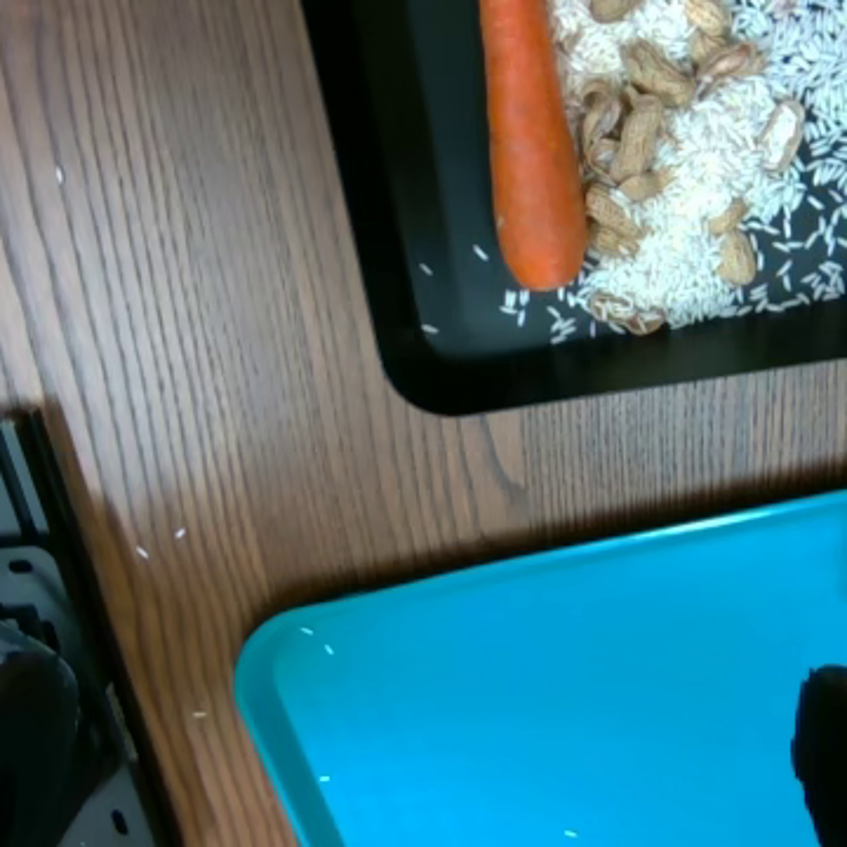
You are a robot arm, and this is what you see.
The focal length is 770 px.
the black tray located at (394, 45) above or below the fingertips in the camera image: above
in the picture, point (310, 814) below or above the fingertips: below
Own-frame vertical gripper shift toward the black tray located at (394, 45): up
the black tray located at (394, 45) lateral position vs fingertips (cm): left: 1.4
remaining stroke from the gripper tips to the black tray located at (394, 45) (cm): 22.5
